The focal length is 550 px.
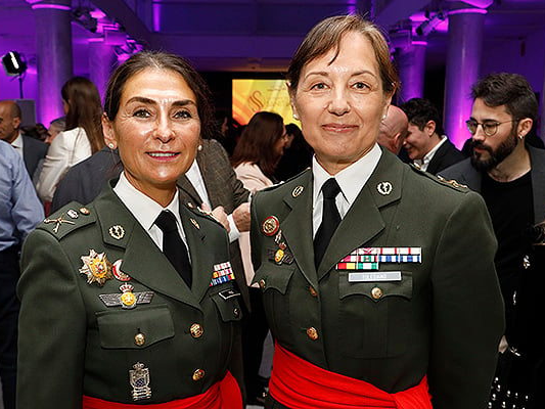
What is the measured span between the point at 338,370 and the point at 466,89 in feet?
25.6

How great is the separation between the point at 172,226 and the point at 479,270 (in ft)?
2.40

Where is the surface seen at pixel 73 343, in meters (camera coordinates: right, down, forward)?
(-0.42, 0.29, 1.15)

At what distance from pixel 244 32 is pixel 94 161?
484 inches

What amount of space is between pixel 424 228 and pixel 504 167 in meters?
1.64

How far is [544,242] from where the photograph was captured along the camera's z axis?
5.90 feet

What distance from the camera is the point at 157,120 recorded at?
1294 millimetres

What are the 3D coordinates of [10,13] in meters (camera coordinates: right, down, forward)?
(-4.77, -3.47, 9.89)

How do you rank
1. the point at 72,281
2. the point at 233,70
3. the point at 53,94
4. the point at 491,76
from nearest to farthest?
the point at 72,281, the point at 491,76, the point at 53,94, the point at 233,70

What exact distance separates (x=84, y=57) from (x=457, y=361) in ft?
48.0

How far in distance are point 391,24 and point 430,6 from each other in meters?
1.82

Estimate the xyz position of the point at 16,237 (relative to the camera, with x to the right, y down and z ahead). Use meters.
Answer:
(-1.40, 0.18, 2.97)

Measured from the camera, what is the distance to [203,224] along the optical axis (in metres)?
1.49

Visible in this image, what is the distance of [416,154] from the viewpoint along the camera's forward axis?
397 cm

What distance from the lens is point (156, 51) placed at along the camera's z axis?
1422 mm

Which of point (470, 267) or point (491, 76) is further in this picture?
point (491, 76)

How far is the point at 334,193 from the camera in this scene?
1365 mm

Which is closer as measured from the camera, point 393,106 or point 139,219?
point 139,219

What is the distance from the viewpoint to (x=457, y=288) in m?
1.22

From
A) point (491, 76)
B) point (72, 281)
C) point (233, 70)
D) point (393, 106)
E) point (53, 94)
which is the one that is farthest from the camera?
point (233, 70)

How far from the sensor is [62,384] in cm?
116

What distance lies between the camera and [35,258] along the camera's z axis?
1148 millimetres

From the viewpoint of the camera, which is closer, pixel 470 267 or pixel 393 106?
pixel 470 267
